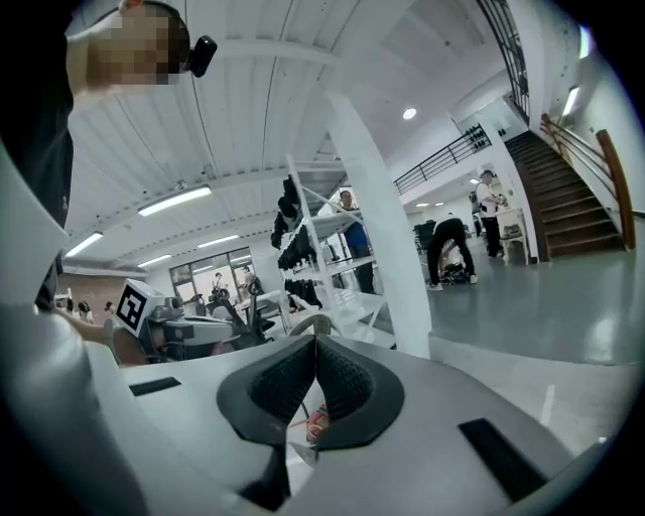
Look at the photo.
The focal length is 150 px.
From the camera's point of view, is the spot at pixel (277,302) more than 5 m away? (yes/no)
no
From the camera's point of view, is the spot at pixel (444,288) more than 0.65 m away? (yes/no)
yes
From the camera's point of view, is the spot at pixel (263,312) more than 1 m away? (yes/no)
yes
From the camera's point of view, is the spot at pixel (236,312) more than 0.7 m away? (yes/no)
yes
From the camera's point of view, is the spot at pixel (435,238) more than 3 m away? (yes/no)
no
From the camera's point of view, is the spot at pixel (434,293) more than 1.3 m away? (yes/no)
yes
